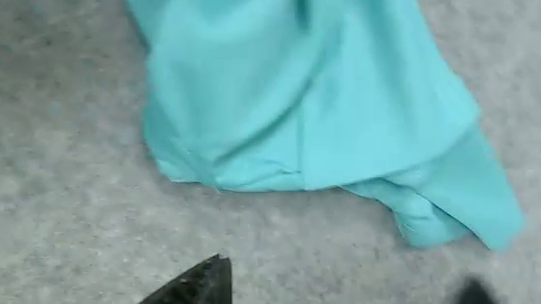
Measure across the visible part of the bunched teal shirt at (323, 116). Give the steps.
Real span ~ 17.4 cm
Edge pixels: (144, 116), (478, 116)
Span in the image = 478 - 144 = 334 px
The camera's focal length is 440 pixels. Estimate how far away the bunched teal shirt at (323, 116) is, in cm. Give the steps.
Depth = focal length * real span / span in the image = 440 * 17.4 / 334 = 22.9 cm
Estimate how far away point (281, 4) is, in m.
0.199
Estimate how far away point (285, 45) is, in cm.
20.9
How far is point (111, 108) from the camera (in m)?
0.207
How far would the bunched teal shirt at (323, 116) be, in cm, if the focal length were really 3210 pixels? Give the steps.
Depth = focal length * real span / span in the image = 3210 * 17.4 / 334 = 167.2 cm
